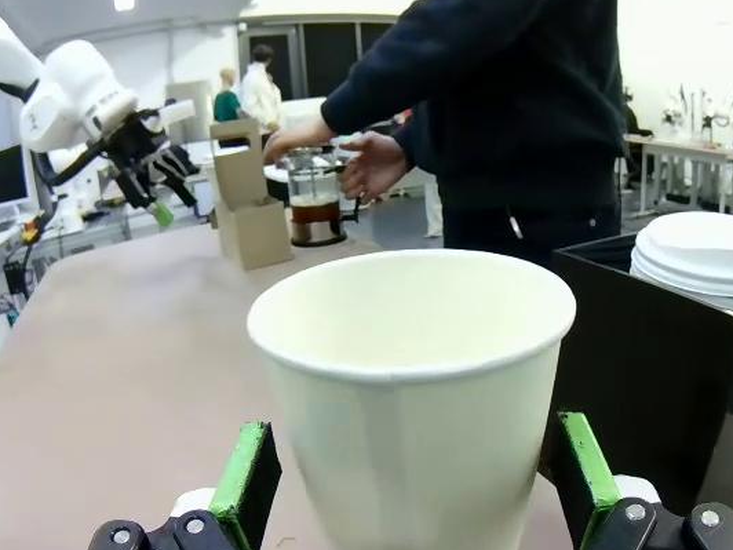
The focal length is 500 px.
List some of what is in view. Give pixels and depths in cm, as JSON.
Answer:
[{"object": "dark drink", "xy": [314, 212], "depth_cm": 85.5}]

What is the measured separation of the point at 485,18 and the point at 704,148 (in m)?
4.490

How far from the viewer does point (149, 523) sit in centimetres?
26.2

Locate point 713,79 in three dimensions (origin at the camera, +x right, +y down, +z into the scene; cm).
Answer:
(382.4, -227.2, 437.3)

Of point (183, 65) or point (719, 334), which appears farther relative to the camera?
point (183, 65)

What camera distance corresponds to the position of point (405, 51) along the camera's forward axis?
1.856ft

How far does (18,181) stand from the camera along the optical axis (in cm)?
264.1

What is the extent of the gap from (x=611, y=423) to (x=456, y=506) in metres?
0.151

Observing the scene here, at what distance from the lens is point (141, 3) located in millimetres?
4437

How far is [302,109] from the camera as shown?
5.124m

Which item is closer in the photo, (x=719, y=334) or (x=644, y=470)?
(x=719, y=334)

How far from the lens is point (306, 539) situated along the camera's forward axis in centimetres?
24.7

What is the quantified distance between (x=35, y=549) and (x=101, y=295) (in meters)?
0.534

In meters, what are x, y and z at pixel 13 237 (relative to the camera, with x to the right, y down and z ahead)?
(-1.772, -0.211, 2.076)

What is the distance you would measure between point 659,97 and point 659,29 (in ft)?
2.843

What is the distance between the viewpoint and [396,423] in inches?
3.68

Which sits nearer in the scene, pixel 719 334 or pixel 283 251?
pixel 719 334

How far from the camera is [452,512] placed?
0.103 meters
